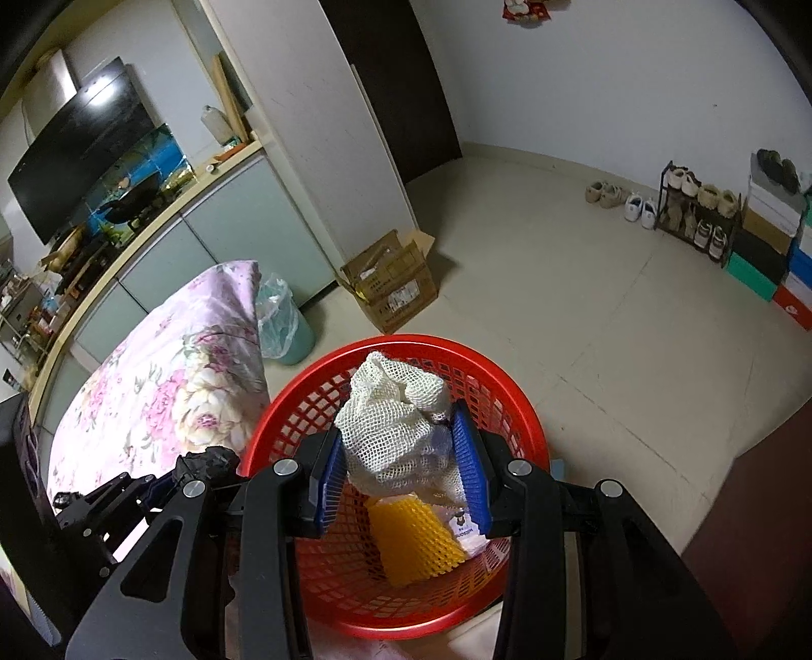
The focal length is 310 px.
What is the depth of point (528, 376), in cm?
86.8
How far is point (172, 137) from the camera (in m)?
0.989
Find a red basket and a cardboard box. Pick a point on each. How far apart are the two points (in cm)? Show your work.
Red basket: at (348, 594), depth: about 15.6 cm
Cardboard box: at (390, 280), depth: about 102.7 cm
Gap across the image: about 35.5 cm
Depth gap = 102.7 - 15.6 = 87.1 cm
Straight-line distance = sqrt(gap across the image^2 + depth gap^2) = sqrt(35.5^2 + 87.1^2) = 94.1 cm
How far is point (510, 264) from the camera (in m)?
1.177
